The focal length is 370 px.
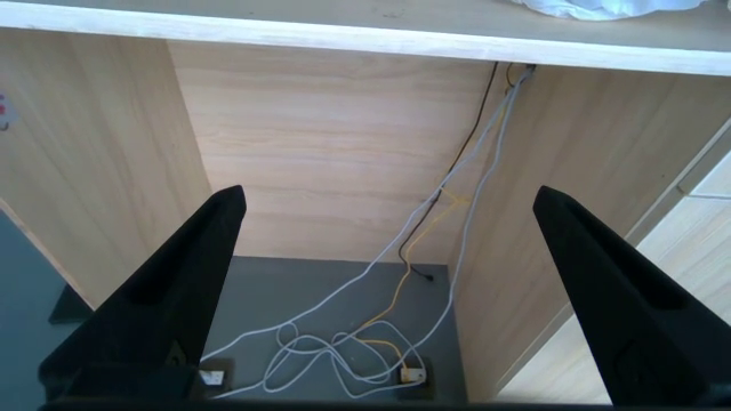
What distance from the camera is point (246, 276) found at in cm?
122.7

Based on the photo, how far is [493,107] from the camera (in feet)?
2.800

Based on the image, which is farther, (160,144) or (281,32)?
(160,144)

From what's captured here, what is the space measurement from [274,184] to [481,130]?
55.6cm

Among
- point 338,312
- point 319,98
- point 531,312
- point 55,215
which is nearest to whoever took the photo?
point 55,215

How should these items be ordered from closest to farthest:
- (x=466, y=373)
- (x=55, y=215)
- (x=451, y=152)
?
(x=55, y=215) → (x=451, y=152) → (x=466, y=373)

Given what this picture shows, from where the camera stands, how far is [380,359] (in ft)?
3.558

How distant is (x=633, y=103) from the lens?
0.499m

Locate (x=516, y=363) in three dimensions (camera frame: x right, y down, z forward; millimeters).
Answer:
(308, 305, 779)

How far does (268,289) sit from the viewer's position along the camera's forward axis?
1204 millimetres

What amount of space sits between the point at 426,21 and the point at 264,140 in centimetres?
72.6

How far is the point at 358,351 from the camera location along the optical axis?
1096 millimetres

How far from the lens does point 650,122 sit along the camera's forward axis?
18.47 inches

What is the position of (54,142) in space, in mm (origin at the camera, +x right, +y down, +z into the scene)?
(-425, -100, 514)

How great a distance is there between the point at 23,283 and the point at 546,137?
1421 millimetres

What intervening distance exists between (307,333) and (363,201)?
1.392 feet

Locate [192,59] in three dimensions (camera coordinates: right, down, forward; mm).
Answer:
(-366, -327, 793)

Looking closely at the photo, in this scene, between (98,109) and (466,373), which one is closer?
(98,109)

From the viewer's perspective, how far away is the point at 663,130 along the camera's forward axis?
1.479 feet

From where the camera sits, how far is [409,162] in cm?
98.6

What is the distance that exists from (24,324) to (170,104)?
76.3cm

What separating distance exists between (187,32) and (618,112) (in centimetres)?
54.1

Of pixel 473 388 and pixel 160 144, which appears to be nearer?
pixel 160 144
